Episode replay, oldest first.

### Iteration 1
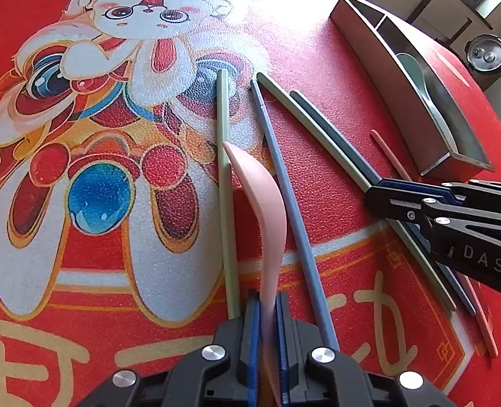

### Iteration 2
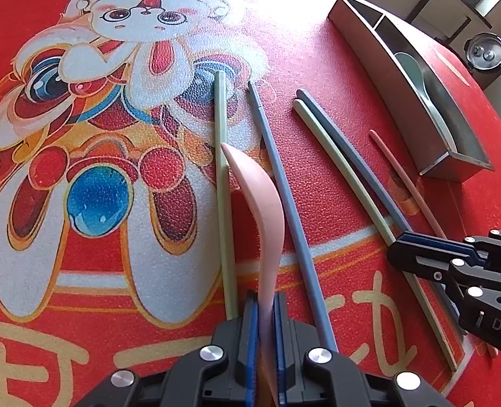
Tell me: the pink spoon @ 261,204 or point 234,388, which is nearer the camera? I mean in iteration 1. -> Point 234,388.
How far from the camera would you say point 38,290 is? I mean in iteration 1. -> 9.9 cm.
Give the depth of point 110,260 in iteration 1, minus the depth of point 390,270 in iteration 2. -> -4.6 cm.
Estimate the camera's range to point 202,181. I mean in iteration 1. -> 15.0 cm.
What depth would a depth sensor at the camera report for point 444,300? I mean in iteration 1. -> 16.3 cm.
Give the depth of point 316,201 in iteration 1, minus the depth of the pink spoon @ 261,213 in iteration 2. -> 4.7 cm.
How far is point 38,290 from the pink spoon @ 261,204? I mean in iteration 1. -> 10.9 cm.
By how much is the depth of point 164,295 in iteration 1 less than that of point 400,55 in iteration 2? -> 16.0 cm.
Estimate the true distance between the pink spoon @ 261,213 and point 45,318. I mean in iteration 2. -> 10.9 cm.
